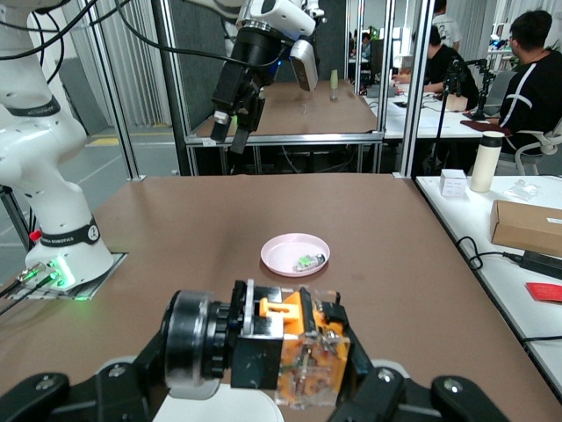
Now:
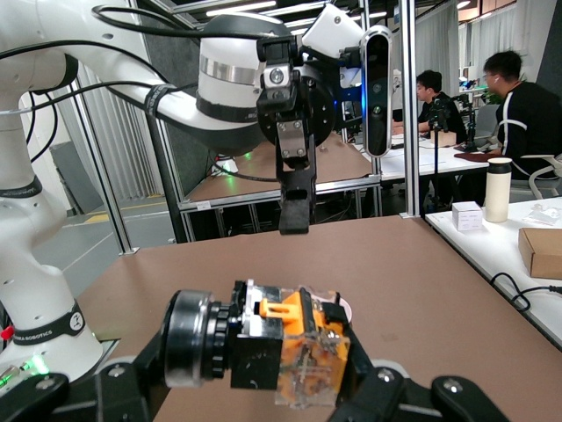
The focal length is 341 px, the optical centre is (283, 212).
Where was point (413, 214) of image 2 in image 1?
[404, 175]
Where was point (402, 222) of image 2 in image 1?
[393, 181]
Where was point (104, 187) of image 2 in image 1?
[115, 113]
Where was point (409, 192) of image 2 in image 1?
[404, 155]
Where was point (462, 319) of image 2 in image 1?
[422, 270]
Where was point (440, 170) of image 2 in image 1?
[442, 135]
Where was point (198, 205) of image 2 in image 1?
[204, 141]
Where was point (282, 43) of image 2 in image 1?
moved
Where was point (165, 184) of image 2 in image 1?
[173, 116]
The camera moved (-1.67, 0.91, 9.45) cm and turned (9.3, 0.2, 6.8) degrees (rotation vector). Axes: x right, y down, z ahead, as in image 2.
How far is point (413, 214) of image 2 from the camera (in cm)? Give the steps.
Match in image 1: (404, 175)
Lens distortion: small
Without the rotation = (404, 175) rotated by (-9.3, -0.2, -6.8) degrees = (400, 217)
Shift in x = 400 − 413 = -13 px
Pixels from centre = 400 − 283 = 117 px
Depth = (focal length × move right − pixels from centre × move ahead) / shift = (341 × (-1.67) − 117 × 9.45) / (-13) = (-569.47 − 1105.65) / (-13) = -1675.12 / (-13) = 128.9 cm
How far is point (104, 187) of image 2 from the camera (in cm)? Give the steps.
Match in image 1: (115, 113)
Lens distortion: small
Without the rotation = (115, 113) rotated by (-9.3, -0.2, -6.8) degrees = (111, 190)
Shift in x = 111 − 104 = 7 px, too small to triangulate
Estimated depth ≈ 130.9 cm
